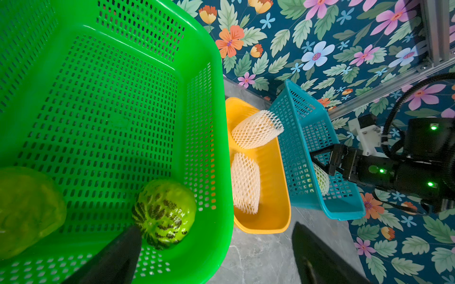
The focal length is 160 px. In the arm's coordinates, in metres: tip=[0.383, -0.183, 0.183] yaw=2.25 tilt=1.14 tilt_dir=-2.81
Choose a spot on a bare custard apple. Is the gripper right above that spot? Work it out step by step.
Bare custard apple: at (165, 214)
Spot straight below the gripper: (163, 239)
Offset right in the image ≈ -0.004 m
Offset up in the image ≈ 0.022 m
Image right, in the arm's axes = (cos(yaw), sin(yaw)) = (cos(2.25), sin(2.25)) = (-0.628, 0.778)
Image up, in the arm's axes = (-sin(yaw), cos(yaw)) = (-0.778, -0.628)
Move = offset right · image right + offset up · image up = -0.004 · (-0.628, 0.778) + 0.022 · (-0.778, -0.628) = (-0.015, -0.017) m
Goal = tip + move = (0.383, -0.183) + (-0.015, -0.017) = (0.368, -0.200) m
Distance to move = √((-0.015)² + (-0.017)²) = 0.023 m
Lined up (within 0.02 m)? 0.023 ≥ 0.02, so no
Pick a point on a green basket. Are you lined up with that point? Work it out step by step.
Green basket: at (103, 103)
Spot straight below the gripper: (163, 239)
Offset right in the image ≈ -0.102 m
Offset up in the image ≈ 0.166 m
Image right, in the arm's axes = (cos(yaw), sin(yaw)) = (cos(2.25), sin(2.25)) = (-0.628, 0.778)
Image up, in the arm's axes = (-sin(yaw), cos(yaw)) = (-0.778, -0.628)
Move = offset right · image right + offset up · image up = -0.102 · (-0.628, 0.778) + 0.166 · (-0.778, -0.628) = (-0.065, -0.184) m
Goal = tip + move = (0.383, -0.183) + (-0.065, -0.184) = (0.318, -0.367) m
Distance to move = √((-0.065)² + (-0.184)²) = 0.195 m
Lined up (within 0.02 m)? 0.195 ≥ 0.02, so no
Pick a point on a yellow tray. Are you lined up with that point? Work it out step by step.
Yellow tray: at (270, 219)
Spot straight below the gripper: (163, 239)
Offset right in the image ≈ 0.219 m
Offset up in the image ≈ 0.038 m
Image right, in the arm's axes = (cos(yaw), sin(yaw)) = (cos(2.25), sin(2.25)) = (-0.628, 0.778)
Image up, in the arm's axes = (-sin(yaw), cos(yaw)) = (-0.778, -0.628)
Move = offset right · image right + offset up · image up = 0.219 · (-0.628, 0.778) + 0.038 · (-0.778, -0.628) = (-0.167, 0.147) m
Goal = tip + move = (0.383, -0.183) + (-0.167, 0.147) = (0.216, -0.036) m
Distance to move = √((-0.167)² + 0.147²) = 0.222 m
Lined up (within 0.02 m)? 0.222 ≥ 0.02, so no
